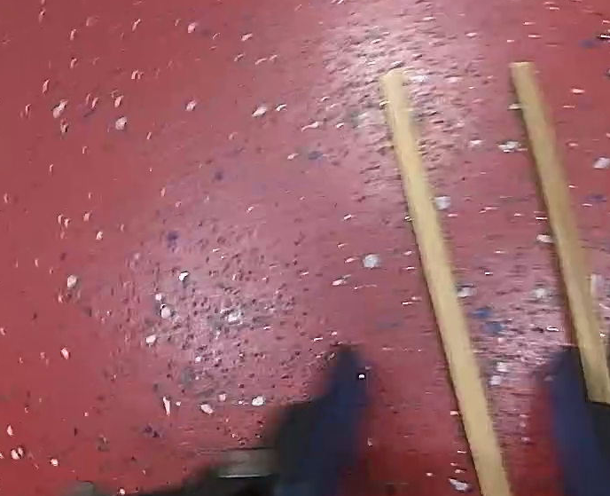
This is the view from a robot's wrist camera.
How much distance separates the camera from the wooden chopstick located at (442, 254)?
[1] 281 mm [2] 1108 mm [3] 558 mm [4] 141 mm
[4]
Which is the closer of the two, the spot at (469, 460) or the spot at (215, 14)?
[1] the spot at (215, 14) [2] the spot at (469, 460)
[2]
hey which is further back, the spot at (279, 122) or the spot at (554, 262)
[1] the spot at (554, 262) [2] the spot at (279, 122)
[2]
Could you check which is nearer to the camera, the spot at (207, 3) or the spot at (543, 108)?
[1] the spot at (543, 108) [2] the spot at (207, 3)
[1]
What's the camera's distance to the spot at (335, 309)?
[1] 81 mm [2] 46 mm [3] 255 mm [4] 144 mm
[4]
